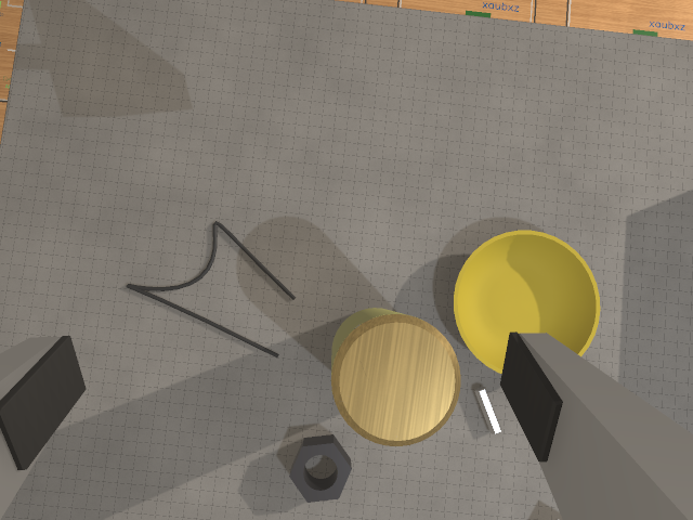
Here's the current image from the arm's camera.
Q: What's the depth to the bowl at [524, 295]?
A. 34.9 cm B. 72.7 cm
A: A
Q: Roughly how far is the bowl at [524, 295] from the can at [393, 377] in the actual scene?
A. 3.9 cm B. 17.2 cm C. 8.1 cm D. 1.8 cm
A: B
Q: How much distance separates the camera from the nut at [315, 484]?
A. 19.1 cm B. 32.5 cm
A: B
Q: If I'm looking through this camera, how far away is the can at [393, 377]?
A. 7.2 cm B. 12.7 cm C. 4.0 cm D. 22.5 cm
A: D
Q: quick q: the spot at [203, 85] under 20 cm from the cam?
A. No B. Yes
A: A
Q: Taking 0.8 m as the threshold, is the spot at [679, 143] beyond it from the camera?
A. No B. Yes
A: A
